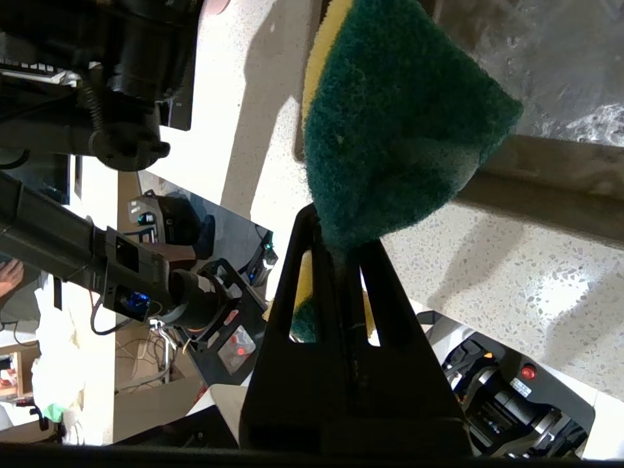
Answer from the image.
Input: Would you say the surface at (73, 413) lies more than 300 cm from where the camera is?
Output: no
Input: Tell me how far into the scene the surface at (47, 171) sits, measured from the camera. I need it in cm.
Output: It's about 129.7 cm away.
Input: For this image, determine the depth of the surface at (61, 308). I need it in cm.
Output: 155.4 cm.
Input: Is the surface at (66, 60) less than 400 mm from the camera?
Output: yes
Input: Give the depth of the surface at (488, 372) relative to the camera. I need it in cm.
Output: About 102.7 cm from the camera.
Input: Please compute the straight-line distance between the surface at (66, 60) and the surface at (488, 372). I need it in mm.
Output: Close to 1056 mm.
